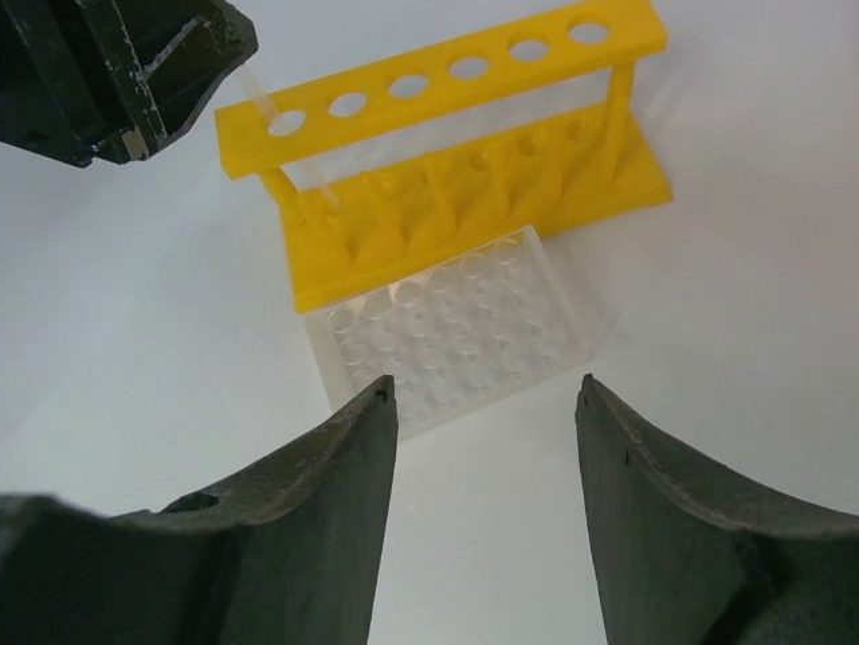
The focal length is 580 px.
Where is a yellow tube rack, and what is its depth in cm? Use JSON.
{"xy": [565, 171], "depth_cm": 35.0}
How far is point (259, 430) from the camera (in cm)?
32.0
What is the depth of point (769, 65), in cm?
38.5
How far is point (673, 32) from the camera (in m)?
0.404
